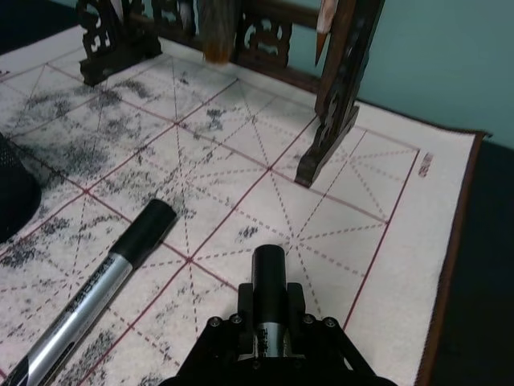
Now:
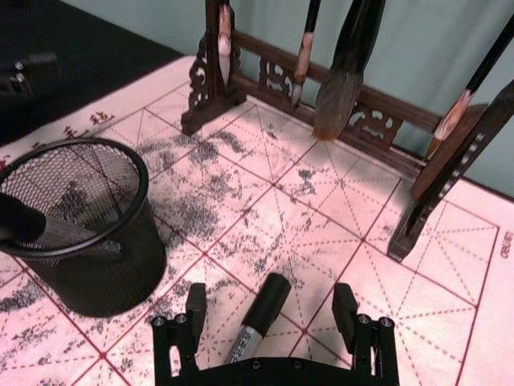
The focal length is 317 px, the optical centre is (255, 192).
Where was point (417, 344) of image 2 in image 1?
[317, 263]
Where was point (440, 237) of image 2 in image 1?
[355, 162]
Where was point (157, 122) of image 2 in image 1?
[59, 76]
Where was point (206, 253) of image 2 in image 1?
[87, 191]
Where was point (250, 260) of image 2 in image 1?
[138, 194]
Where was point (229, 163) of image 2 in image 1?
[131, 108]
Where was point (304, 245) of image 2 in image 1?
[202, 177]
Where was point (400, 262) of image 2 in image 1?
[308, 187]
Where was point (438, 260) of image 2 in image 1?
[350, 183]
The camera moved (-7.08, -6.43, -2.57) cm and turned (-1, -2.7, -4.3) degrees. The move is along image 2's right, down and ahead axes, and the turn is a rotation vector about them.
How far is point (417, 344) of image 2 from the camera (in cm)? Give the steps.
In image 1: (317, 263)
Lens distortion: small
Corrected for the turn = (317, 263) rotated by (1, 2.7, 4.3) degrees = (327, 263)
Parallax in x = 327 − 417 = -90 px
Pixels from centre = 327 − 255 = 72 px
Depth = (focal length × move right − pixels from centre × move ahead) / parallax = (317 × (-7.08) − 72 × (-2.57)) / (-90) = (-2244.36 − (-185.04)) / (-90) = -2059.32 / (-90) = 22.9 cm
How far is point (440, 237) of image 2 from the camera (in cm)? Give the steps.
In image 1: (355, 162)
Lens distortion: small
Corrected for the turn = (355, 162) rotated by (1, 2.7, 4.3) degrees = (374, 164)
Parallax in y = 164 − 237 = -73 px
Pixels from centre = 164 − 192 = -28 px
Depth = (focal length × move down − pixels from centre × move ahead) / parallax = (317 × (-6.43) − (-28) × (-2.57)) / (-73) = (-2038.31 − 71.96) / (-73) = -2110.27 / (-73) = 28.9 cm
